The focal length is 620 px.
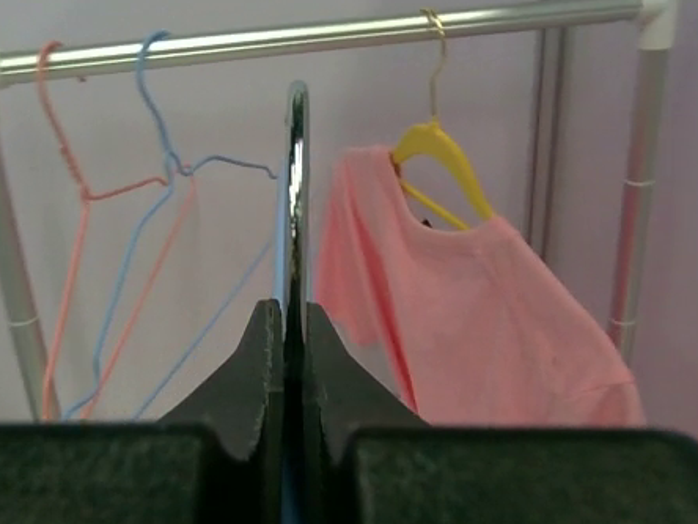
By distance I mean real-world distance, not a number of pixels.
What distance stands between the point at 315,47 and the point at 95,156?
305 millimetres

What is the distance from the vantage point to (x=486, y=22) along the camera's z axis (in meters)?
0.426

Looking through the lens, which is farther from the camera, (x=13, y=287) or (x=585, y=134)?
(x=585, y=134)

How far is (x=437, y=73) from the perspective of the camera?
67.2 centimetres

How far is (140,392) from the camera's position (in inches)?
29.16

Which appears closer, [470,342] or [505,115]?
[470,342]

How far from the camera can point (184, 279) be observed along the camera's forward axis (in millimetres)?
690

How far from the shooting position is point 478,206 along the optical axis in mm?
428

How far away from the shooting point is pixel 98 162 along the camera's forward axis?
599 millimetres

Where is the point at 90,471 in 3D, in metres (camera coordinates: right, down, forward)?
(-0.014, 0.011, 0.032)

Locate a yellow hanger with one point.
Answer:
(439, 153)

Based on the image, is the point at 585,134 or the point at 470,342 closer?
the point at 470,342

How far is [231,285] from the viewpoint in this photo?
712 mm

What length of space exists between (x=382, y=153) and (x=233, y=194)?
20.1cm

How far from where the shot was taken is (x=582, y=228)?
732 millimetres

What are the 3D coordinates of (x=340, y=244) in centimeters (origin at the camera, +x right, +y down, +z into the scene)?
(-1.1, -2.0, 70.7)

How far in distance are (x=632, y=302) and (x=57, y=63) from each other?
51.8 cm

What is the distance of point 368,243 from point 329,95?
0.163 m

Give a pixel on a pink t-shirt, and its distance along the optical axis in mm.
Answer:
(451, 309), 489 mm

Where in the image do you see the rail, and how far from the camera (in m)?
[310, 36], 0.397 m
